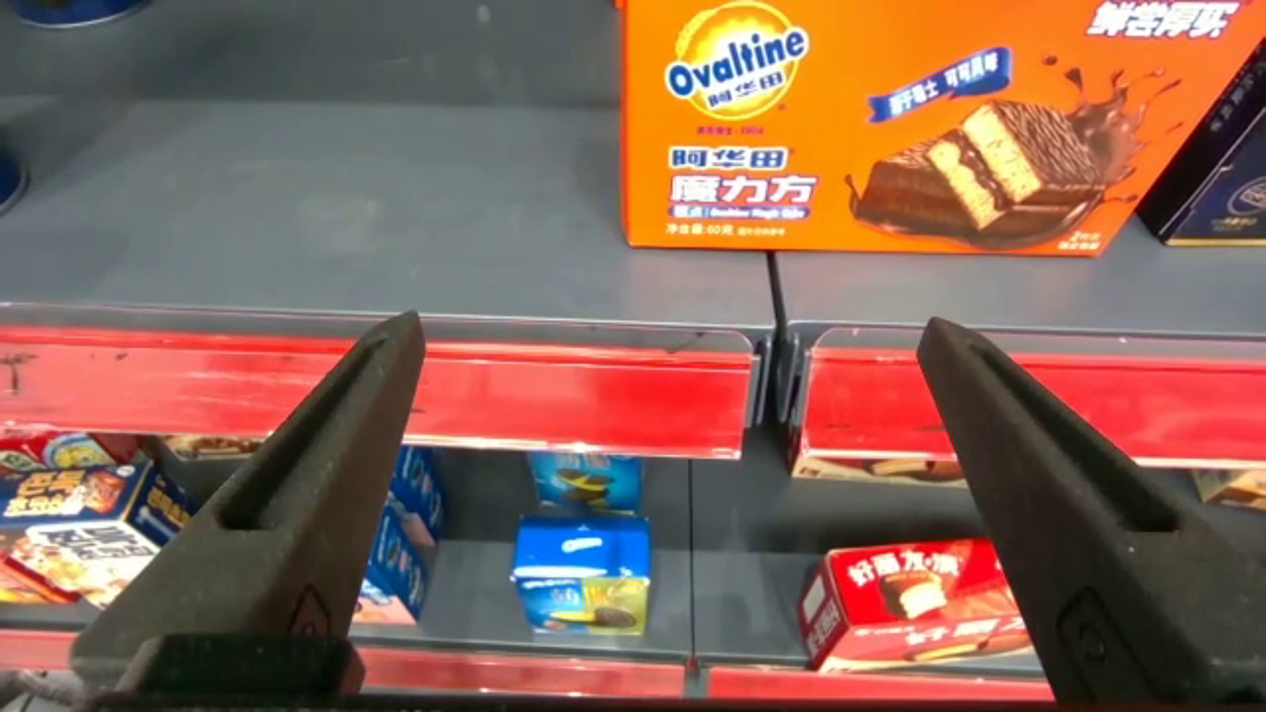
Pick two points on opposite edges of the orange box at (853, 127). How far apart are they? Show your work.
Actual size ≈ 18.2 cm
Opposite edges: (624, 127), (1193, 127)
Size in the image = 1193 − 624 = 569 px
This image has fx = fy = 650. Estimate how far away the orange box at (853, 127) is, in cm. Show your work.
Depth = focal length × actual size / size in the image = 650 × 18.2 / 569 = 20.8 cm
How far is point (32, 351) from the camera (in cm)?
23.2
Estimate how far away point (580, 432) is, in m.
0.242
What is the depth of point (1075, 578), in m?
0.081
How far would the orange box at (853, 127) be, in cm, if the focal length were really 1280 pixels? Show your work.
Depth = focal length × actual size / size in the image = 1280 × 18.2 / 569 = 40.9 cm
